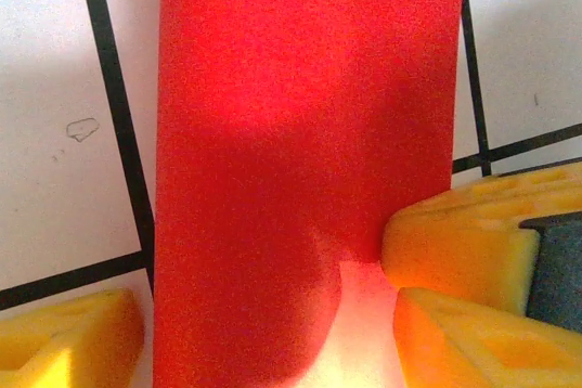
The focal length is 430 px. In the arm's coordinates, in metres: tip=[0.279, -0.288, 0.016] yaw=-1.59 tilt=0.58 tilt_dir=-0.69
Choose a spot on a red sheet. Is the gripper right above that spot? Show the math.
Red sheet: pixel (311, 3)
Going straight down, the gripper lands at: (255, 302)
Error right in the image ≈ 0.014 m
Error up in the image ≈ 0.068 m
Image right, in the arm's axes = (cos(yaw), sin(yaw)) = (cos(-1.59), sin(-1.59)) = (-0.019, -1.000)
Image up, in the arm's axes = (-sin(yaw), cos(yaw)) = (1.000, -0.019)
Move = error right × image right + error up × image up = 0.014 × (-0.019, -1.000) + 0.068 × (1.000, -0.019) = (0.068, -0.015) m
Target = tip + move = (0.279, -0.288) + (0.068, -0.015) = (0.347, -0.303) m
Length of the move = √(0.068² + (-0.015)²) = 0.070 m
Lined up (within 0.02 m)? 0.070 ≥ 0.02, so no
